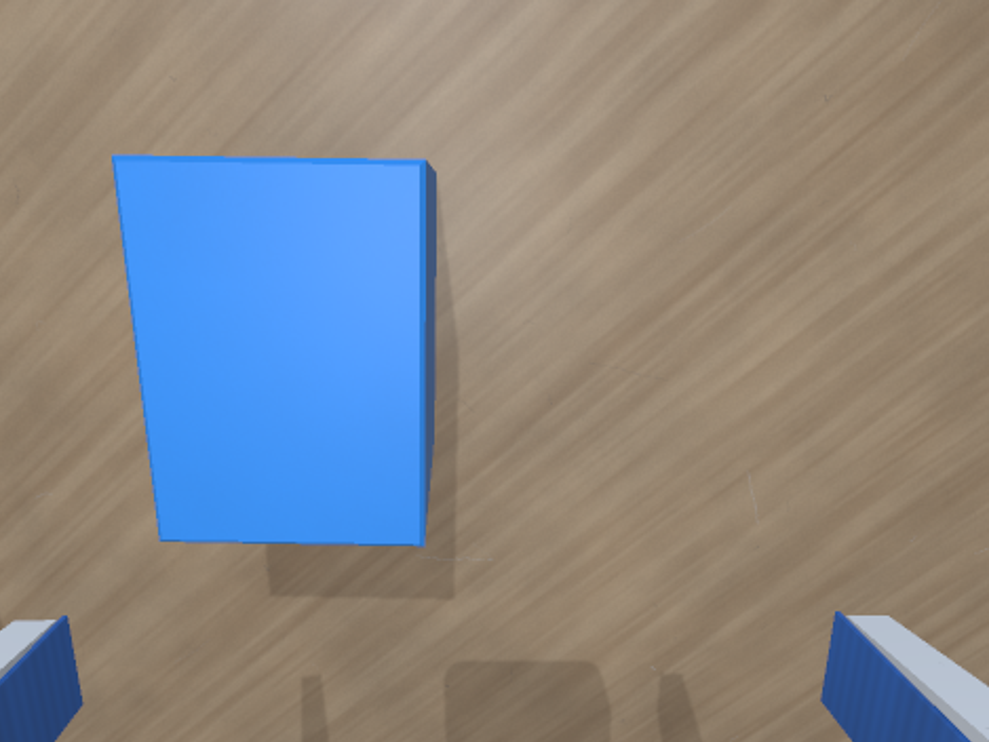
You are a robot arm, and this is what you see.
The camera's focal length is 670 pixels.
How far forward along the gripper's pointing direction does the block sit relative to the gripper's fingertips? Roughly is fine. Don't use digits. Five centimetres
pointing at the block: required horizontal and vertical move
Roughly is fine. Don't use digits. Left: three centimetres; up: four centimetres
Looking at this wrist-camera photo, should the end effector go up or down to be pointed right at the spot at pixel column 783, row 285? Up
